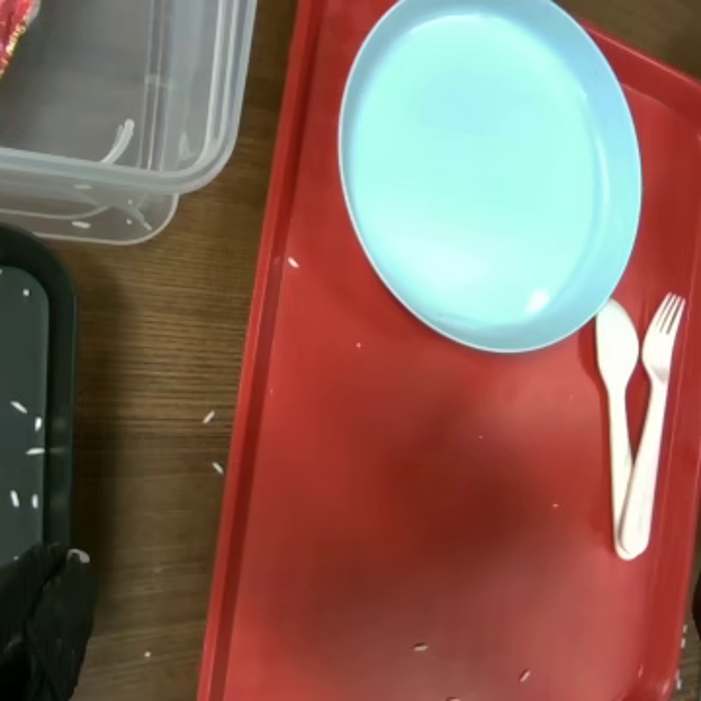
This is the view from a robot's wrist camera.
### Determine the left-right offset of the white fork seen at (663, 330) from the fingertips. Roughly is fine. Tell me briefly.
Approximately 0.17m to the right.

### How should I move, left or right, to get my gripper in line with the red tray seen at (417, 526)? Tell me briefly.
Looks like right.

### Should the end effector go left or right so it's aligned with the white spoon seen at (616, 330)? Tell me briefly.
Right, no doubt.

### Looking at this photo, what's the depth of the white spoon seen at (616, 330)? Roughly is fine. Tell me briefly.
About 0.37m.

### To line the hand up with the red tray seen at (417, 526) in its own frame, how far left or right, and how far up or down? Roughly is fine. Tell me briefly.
You'd move 0.01m to the right and 0.15m down.

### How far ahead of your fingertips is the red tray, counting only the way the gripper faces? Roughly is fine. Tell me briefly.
Around 0.18m to go.

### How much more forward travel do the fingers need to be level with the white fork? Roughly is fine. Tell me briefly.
Around 0.28m to go.

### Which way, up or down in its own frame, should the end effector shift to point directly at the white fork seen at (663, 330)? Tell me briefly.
It's down.

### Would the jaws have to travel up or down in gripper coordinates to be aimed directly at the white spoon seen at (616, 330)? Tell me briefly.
The gripper should go down.

